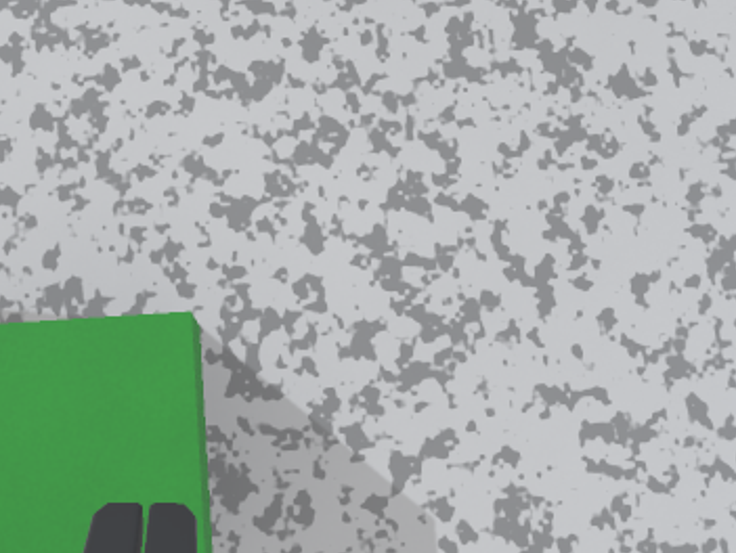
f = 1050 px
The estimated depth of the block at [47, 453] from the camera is fifteen centimetres.
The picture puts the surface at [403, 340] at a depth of twenty centimetres.
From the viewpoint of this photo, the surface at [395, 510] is twenty centimetres away.
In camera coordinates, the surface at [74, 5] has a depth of twenty centimetres.
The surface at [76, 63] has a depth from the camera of twenty centimetres.
